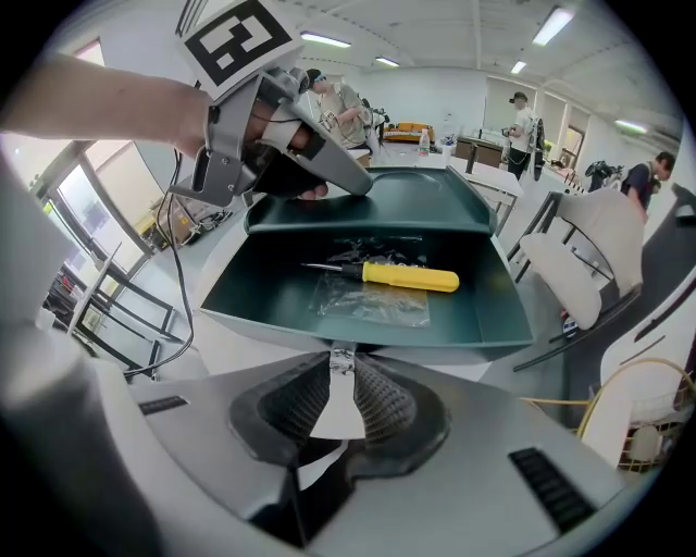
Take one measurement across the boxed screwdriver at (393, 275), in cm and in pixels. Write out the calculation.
Real size ≈ 17.2 cm
Opposite edges: (303, 266), (458, 282)
Apparent size = sqrt((458 - 303)^2 + (282 - 266)^2) = 156 px
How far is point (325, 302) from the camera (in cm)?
16.6
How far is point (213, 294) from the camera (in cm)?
12.3
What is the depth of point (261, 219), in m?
0.166
